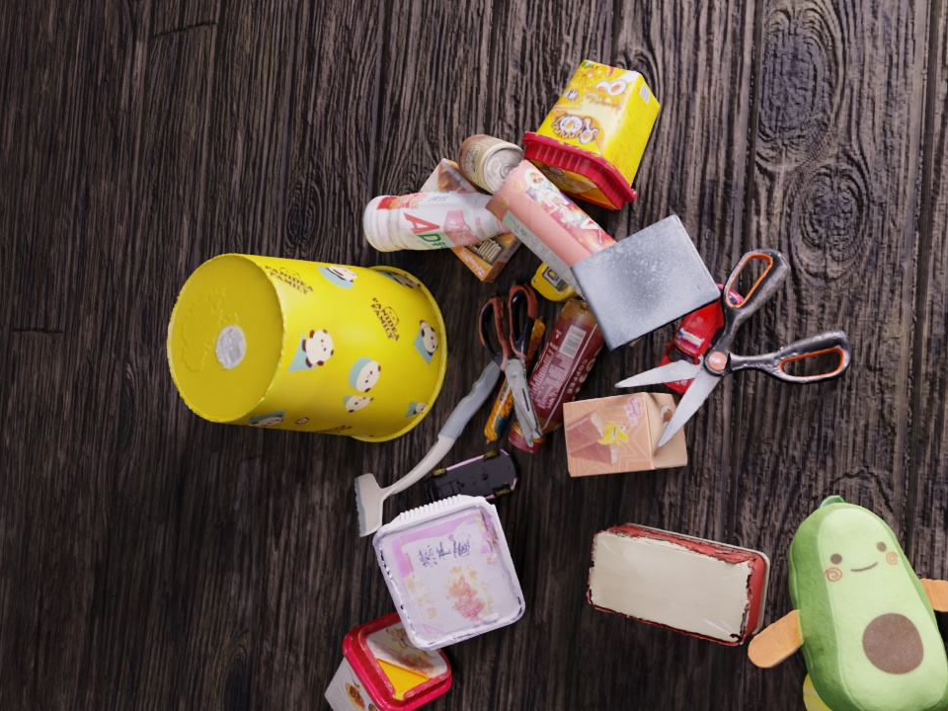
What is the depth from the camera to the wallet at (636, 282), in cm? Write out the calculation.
Edges: (590, 308), (699, 253)
Real size across the view: about 12.0 cm
Apparent size = sqrt((699 - 590)^2 + (308 - 253)^2) = 122 px
Focal length: about 910 px
Distance from the camera = focal length * real size / apparent size = 910 * 12.0 / 122 = 89.5 cm
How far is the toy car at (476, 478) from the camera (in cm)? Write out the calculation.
Edges: (425, 498), (516, 467)
Real size across the view: about 11.3 cm
Apparent size = sqrt((516 - 425)^2 + (498 - 467)^2) = 96 px
Distance from the camera = focal length * real size / apparent size = 910 * 11.3 / 96 = 107.1 cm
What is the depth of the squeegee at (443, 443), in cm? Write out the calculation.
Edges: (498, 365), (358, 519)
Real size across the view: about 24.6 cm
Apparent size = sqrt((498 - 358)^2 + (519 - 365)^2) = 208 px
Distance from the camera = focal length * real size / apparent size = 910 * 24.6 / 208 = 107.6 cm
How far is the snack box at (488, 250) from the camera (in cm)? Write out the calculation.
Edges: (430, 175), (503, 268)
Real size across the view: about 14.4 cm
Apparent size = sqrt((503 - 430)^2 + (268 - 175)^2) = 118 px
Distance from the camera = focal length * real size / apparent size = 910 * 14.4 / 118 = 111.1 cm
